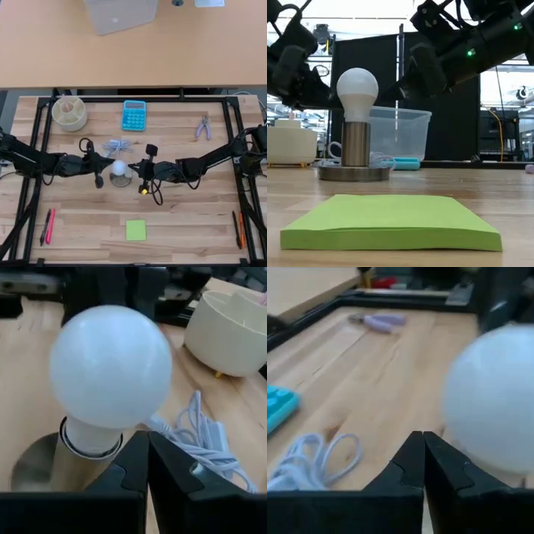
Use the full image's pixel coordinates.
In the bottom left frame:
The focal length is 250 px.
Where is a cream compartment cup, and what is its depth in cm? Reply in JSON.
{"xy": [235, 330], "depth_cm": 36.1}
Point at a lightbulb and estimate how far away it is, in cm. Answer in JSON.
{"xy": [109, 365], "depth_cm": 10.3}
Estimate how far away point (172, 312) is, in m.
0.25
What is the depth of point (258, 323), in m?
0.39
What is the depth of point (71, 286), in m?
0.16
